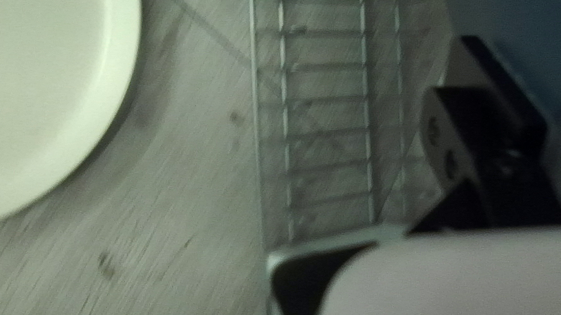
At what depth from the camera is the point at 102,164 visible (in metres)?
0.416

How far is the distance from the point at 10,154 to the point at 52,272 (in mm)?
78

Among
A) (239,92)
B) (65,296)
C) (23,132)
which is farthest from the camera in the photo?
(239,92)

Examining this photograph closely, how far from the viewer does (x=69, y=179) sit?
40.2 cm

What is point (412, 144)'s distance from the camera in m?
0.615

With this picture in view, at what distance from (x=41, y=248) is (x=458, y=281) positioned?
0.355 metres

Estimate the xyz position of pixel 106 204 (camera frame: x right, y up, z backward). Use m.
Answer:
(-0.110, -0.030, -0.419)

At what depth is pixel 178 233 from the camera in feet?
1.499

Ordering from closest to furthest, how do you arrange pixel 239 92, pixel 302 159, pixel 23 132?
pixel 23 132 → pixel 239 92 → pixel 302 159

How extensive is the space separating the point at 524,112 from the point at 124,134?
32.8 cm

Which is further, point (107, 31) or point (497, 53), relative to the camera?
point (107, 31)

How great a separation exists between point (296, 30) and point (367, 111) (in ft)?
0.344

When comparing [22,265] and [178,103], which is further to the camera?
[178,103]

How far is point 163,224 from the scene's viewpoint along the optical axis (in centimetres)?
44.8

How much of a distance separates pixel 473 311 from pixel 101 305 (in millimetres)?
377

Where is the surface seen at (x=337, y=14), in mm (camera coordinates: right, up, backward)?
(47, 117, -539)

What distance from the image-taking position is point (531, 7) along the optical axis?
138 millimetres

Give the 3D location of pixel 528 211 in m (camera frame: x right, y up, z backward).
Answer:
(0.040, -0.008, -0.113)

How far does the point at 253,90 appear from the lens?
487 mm

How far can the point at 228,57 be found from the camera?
1.549ft

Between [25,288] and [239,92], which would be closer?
[25,288]

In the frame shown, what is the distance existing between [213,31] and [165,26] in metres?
0.039

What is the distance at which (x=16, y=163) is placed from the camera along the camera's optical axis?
1.225 ft
